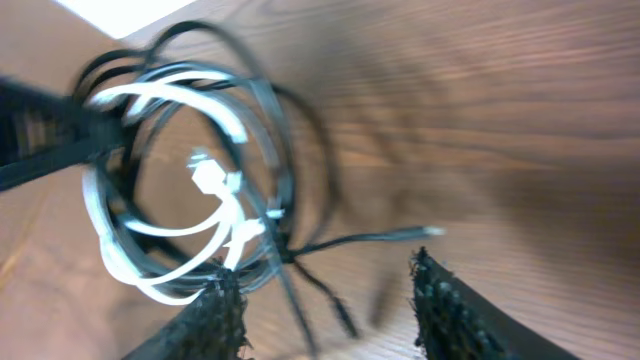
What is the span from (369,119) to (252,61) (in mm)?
213

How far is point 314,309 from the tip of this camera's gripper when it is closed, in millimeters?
182

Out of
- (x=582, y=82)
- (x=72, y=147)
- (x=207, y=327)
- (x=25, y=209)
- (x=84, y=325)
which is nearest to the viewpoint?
(x=207, y=327)

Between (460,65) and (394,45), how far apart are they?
0.072 meters

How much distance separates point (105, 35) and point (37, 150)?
872 mm

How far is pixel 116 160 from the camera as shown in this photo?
170 mm

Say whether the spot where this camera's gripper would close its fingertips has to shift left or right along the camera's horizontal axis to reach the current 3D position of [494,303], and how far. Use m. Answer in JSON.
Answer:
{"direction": "right", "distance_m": 0.108}

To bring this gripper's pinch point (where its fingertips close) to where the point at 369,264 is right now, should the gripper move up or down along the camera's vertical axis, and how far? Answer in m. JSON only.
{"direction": "down", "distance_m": 0.031}

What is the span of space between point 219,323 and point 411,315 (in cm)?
4.8

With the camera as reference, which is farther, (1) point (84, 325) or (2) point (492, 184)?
(1) point (84, 325)

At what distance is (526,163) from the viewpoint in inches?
8.33

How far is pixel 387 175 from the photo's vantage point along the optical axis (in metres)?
0.266

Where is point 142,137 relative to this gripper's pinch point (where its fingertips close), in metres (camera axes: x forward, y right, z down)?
(0.078, -0.093, -0.057)

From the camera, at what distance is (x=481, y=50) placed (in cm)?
25.7

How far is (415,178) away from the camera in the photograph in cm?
25.2

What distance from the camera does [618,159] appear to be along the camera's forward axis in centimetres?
18.6

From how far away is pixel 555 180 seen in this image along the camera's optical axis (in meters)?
0.199

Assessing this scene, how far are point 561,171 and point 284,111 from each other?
0.856ft

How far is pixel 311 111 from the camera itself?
0.341 metres

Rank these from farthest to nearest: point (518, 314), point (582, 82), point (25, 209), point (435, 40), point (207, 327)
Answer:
point (25, 209) → point (435, 40) → point (582, 82) → point (518, 314) → point (207, 327)

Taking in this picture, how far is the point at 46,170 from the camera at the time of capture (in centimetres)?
15.2

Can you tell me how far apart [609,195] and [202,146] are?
41.3cm

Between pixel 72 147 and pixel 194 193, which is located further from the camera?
pixel 194 193

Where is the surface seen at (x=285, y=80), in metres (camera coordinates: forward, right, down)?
(0.385, -0.037, -0.116)

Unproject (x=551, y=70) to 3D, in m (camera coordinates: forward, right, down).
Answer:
(0.222, 0.162, -0.075)

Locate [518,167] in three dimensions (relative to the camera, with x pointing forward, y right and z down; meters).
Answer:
(0.214, 0.134, -0.007)

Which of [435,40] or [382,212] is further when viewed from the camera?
[435,40]
